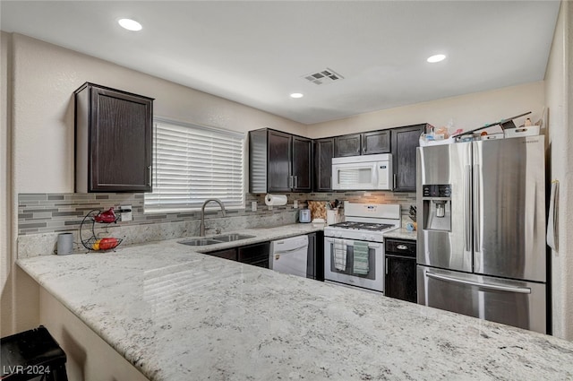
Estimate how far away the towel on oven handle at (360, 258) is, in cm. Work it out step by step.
Opposite edges: (361, 241), (360, 275)
True size ~ 38.5 cm
Apparent size = sqrt((361 - 360)**2 + (275 - 241)**2) = 34 px
Focal length ~ 290 px
Distance from the camera = focal length * true size / apparent size = 290 * 38.5 / 34 = 328.4 cm
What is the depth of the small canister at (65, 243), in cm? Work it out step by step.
Opposite edges: (64, 232), (64, 255)
True size ~ 16.6 cm
Apparent size = 255 - 232 = 23 px
Distance from the camera = focal length * true size / apparent size = 290 * 16.6 / 23 = 209.3 cm
